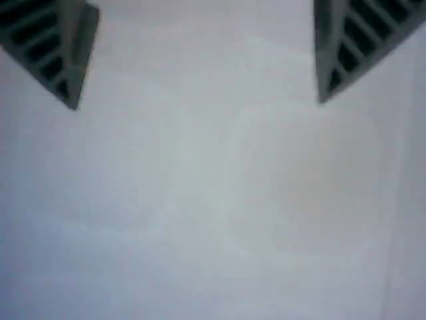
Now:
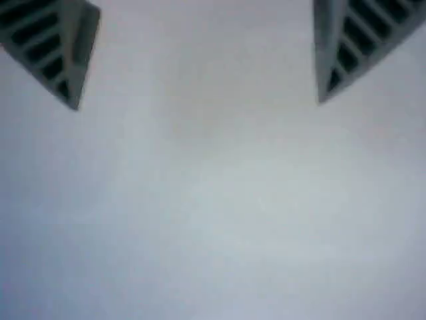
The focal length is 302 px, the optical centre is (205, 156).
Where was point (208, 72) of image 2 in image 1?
[209, 86]
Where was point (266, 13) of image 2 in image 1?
[253, 40]
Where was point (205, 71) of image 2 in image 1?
[207, 85]
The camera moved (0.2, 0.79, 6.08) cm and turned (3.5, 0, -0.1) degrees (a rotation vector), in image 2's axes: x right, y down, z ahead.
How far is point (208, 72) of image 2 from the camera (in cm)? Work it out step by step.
In image 1: (209, 86)
Lens distortion: small
Corrected for the turn = (209, 86) rotated by (-3.5, 0, 0.1) degrees = (209, 105)
Disparity in y = 105 - 72 = 33 px
Pixels from centre = 105 - 156 = -51 px
Depth = (focal length * move down - pixels from centre * move ahead) / disparity = (302 * 0.79 - (-51) * 6.08) / 33 = (238.58 - (-310.08)) / 33 = 548.66 / 33 = 16.6 cm
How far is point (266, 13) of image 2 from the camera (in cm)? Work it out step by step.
In image 1: (253, 40)
Lens distortion: small
Corrected for the turn = (253, 40) rotated by (-3.5, 0, 0.1) degrees = (252, 61)
Disparity in y = 61 - 13 = 48 px
Pixels from centre = 61 - 156 = -95 px
Depth = (focal length * move down - pixels from centre * move ahead) / disparity = (302 * 0.79 - (-95) * 6.08) / 48 = (238.58 - (-577.6)) / 48 = 816.18 / 48 = 17.0 cm
